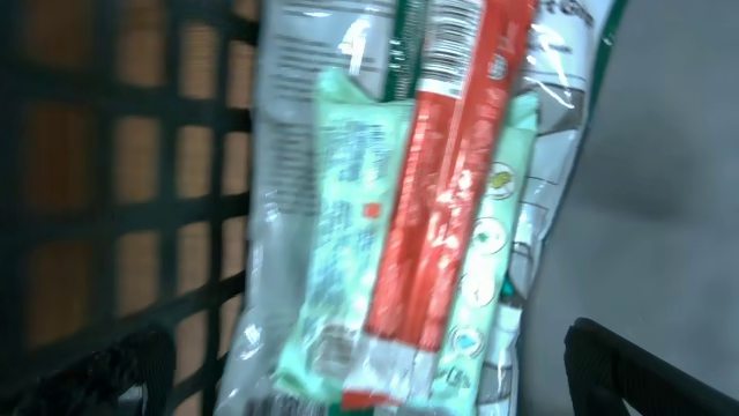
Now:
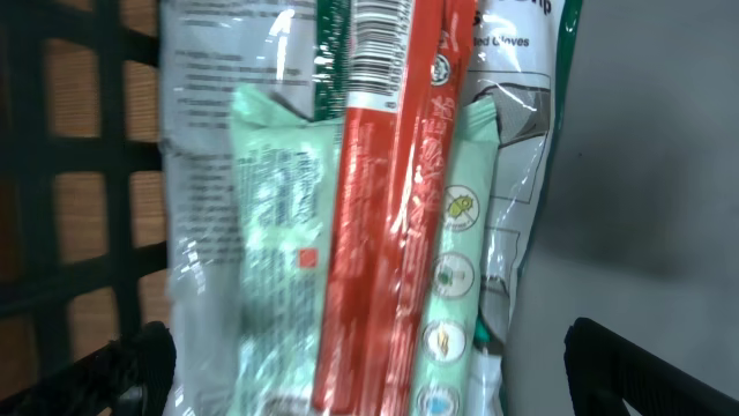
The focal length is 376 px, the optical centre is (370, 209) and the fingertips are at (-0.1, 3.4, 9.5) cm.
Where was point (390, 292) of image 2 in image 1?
[438, 242]
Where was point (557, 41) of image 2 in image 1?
[596, 51]
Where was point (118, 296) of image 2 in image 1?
[211, 230]
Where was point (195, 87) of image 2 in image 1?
[286, 66]
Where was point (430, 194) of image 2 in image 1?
[479, 166]
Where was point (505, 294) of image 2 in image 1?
[529, 259]
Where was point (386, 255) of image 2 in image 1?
[437, 213]
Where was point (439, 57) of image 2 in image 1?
[497, 56]
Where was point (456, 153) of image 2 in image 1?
[501, 136]
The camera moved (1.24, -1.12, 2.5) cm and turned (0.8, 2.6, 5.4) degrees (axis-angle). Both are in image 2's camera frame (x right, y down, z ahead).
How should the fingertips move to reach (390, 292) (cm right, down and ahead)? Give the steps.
Same point in image 1: (438, 242)
Lens distortion: small
Corrected for the turn = (438, 242) rotated by (-0.8, -2.6, -5.4) degrees = (424, 241)
Shift in y = 241 − 292 = -51 px
Pixels from centre = 241 − 209 = 32 px
Depth = (focal length × move down − pixels from centre × move ahead) ÷ shift = (376 × (-1.12) − 32 × 2.5) ÷ (-51) = (-421.12 − 80) ÷ (-51) = -501.12 ÷ (-51) = 9.8 cm
Right of the camera = (x − centre x) × depth ÷ focal length = (390 − 370) × 9.8 ÷ 376 = 0.5 cm
Down from the camera = (y − centre y) × depth ÷ focal length = (292 − 209) × 9.8 ÷ 376 = 2.2 cm
From the fingertips = (right, down, depth) − fingertips = (0.5, 2.2, 9.8) − (-0.1, 3.4, 9.5) = (0.6, -1.2, 0.3) cm
Between the fingers? maybe
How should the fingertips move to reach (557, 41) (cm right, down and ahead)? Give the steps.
Same point in image 1: (596, 51)
Lens distortion: small
Corrected for the turn = (596, 51) rotated by (-0.8, -2.6, -5.4) degrees = (557, 42)
Shift in y = 42 − 41 = 1 px, too small to triangulate
Depth ≈ 11.1 cm
Right of the camera = (x − centre x) × depth ÷ focal length = (557 − 370) × 11.1 ÷ 376 = 5.5 cm
Down from the camera = (y − centre y) × depth ÷ focal length = (41 − 209) × 11.1 ÷ 376 = -5.0 cm
From the fingertips = (right, down, depth) − fingertips = (5.5, -5.0, 11.1) − (-0.1, 3.4, 9.5) = (5.6, -8.4, 1.6) cm
Between the fingers? no
